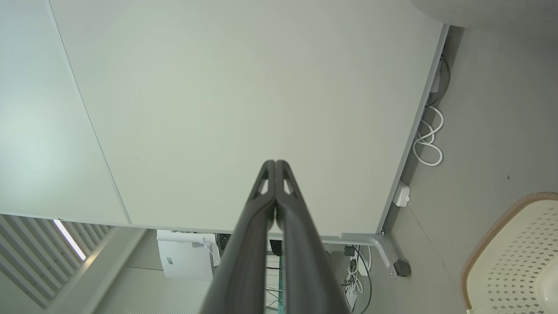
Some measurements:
The estimated depth of the spot at (301, 48) from the camera is 24.3 inches.
In this image, the depth of the spot at (317, 130) is roughly 29.3 inches.
The spot at (343, 206) has a depth from the camera of 35.9 inches.
Relative to the camera, the spot at (377, 258) sits at a depth of 44.4 inches.
The straight-line distance between the spot at (317, 130) and the spot at (348, 220) is 18.4 inches.
The distance between the lens and the spot at (233, 59) is 25.1 inches.
In the depth comparison of the spot at (298, 20) and the spot at (348, 220), the closer one is the spot at (298, 20).
A string stretched from the spot at (377, 258) to the spot at (301, 48) would measure 43.6 inches.
